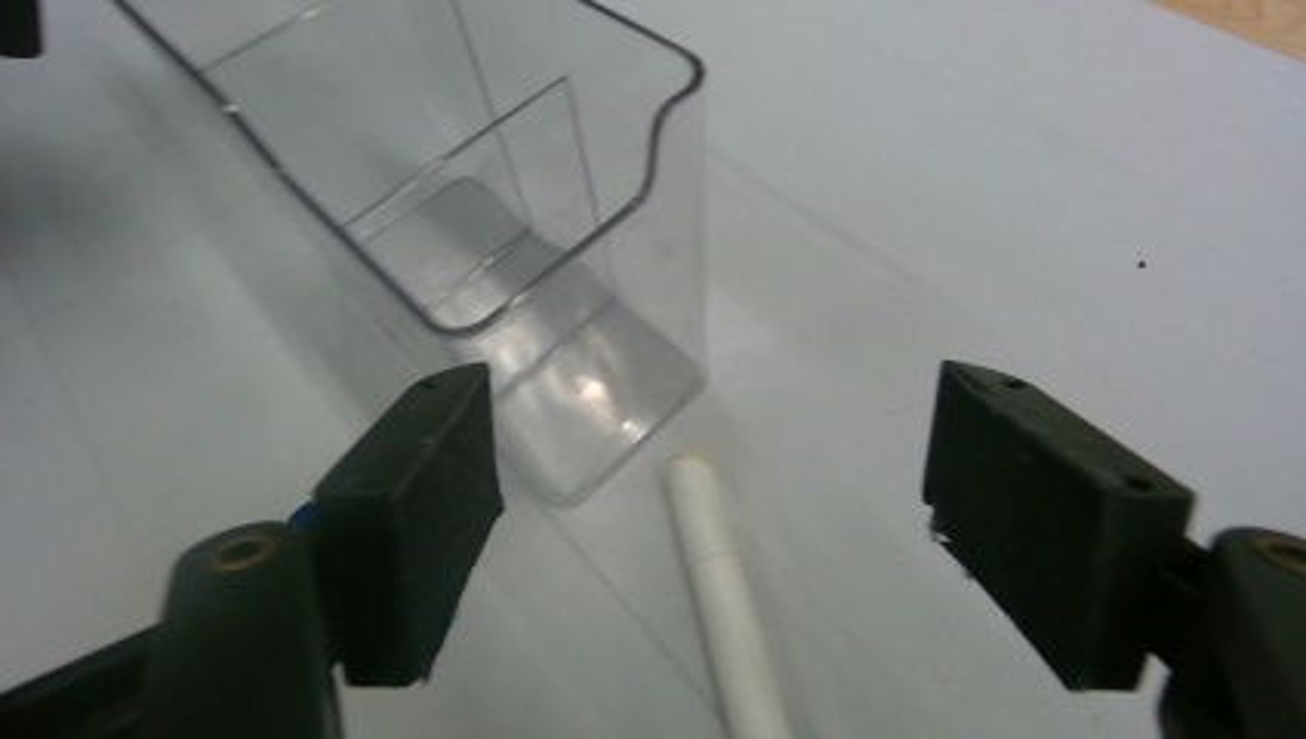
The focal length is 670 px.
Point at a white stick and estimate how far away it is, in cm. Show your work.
Pixel: (728, 614)
Edges: (700, 607), (748, 593)
Size in pixels = √((748 − 700)² + (607 − 593)²) = 50 px
True size ≈ 1.2 cm
Depth = focal length × true size / size in pixels = 670 × 1.2 / 50 = 16.1 cm
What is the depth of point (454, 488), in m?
0.08
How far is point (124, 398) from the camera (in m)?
0.21
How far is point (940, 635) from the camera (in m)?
0.15
